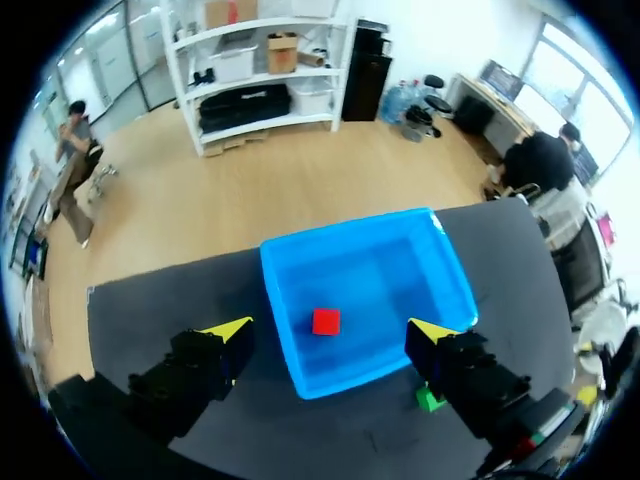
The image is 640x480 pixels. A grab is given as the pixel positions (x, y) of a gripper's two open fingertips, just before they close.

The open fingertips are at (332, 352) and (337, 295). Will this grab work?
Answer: Yes

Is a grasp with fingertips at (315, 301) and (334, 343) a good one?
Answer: Yes

